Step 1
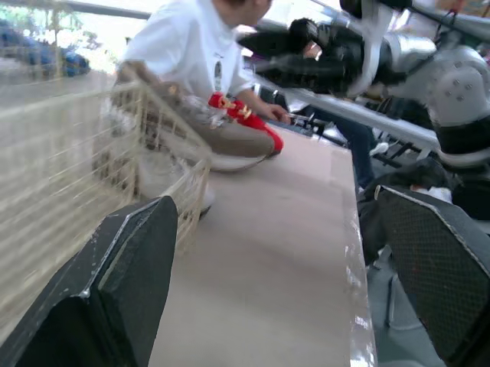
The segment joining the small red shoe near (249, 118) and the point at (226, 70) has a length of 40.6 cm.
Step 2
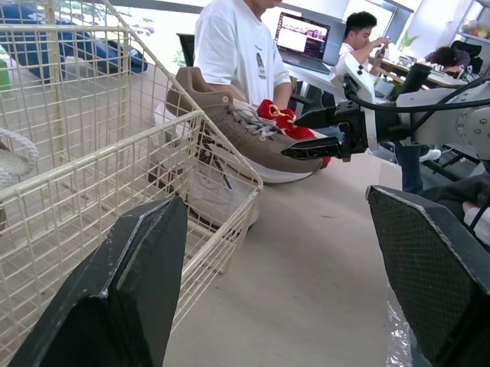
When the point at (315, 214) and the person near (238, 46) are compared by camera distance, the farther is the person near (238, 46).
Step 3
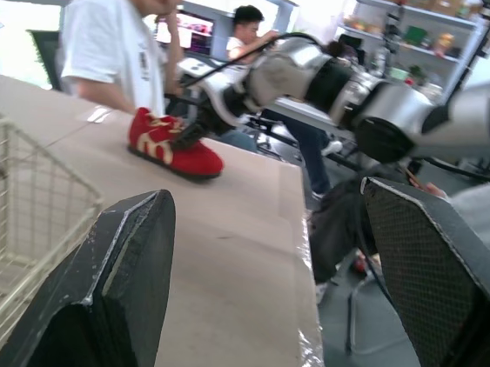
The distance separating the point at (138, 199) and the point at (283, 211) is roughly 43.6 cm.
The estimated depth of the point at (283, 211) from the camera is 50.8 cm.
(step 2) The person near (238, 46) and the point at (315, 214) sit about 77.3 cm from each other.
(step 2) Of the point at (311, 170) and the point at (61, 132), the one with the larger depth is the point at (311, 170).
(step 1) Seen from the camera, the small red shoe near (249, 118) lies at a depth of 55.0 cm.
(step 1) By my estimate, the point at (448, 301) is 6.6 cm from the camera.
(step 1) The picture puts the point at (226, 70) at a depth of 89.1 cm.
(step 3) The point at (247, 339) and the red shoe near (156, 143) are 31.6 cm apart.
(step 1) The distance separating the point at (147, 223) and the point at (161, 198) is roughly 1.3 cm.
